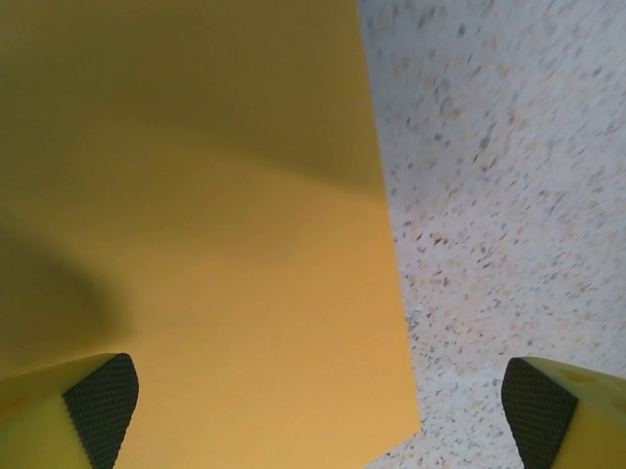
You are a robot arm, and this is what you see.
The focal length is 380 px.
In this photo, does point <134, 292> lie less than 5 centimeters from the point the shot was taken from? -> nope
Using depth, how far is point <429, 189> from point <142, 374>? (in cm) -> 10.9 centimeters
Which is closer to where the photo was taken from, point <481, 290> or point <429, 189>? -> point <429, 189>
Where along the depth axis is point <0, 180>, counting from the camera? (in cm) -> 8.2 centimeters
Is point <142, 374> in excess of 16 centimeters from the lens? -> nope
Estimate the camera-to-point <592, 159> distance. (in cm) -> 16.7 centimeters
